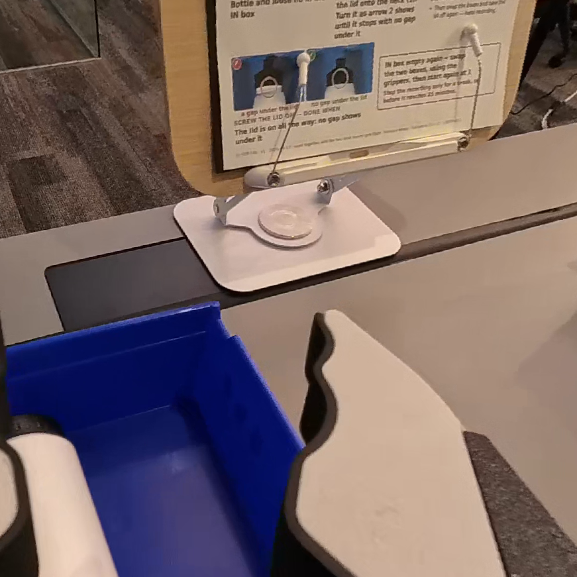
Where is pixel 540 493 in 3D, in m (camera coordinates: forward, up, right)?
(0.451, -0.161, 0.183)

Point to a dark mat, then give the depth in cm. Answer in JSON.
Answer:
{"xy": [126, 276], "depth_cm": 53.5}

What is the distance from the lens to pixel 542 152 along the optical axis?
0.87 meters

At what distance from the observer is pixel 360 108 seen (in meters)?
0.49

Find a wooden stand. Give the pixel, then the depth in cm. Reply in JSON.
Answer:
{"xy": [181, 10], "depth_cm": 38.5}

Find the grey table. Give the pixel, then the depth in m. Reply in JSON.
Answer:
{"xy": [560, 393], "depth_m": 0.532}

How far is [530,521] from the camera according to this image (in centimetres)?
8.1

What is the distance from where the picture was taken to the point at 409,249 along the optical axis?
2.147 feet

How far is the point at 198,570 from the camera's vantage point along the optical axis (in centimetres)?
34.1

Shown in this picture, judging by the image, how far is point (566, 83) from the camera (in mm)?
2971

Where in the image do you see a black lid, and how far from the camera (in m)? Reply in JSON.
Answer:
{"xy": [34, 426], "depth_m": 0.323}

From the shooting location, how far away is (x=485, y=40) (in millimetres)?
534

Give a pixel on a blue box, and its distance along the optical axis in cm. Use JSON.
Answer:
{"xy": [222, 428], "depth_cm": 39.6}

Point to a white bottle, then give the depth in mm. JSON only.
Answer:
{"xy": [71, 531], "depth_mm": 279}

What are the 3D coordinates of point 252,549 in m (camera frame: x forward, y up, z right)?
(0.361, -0.184, -0.028)

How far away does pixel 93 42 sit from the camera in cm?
275.3
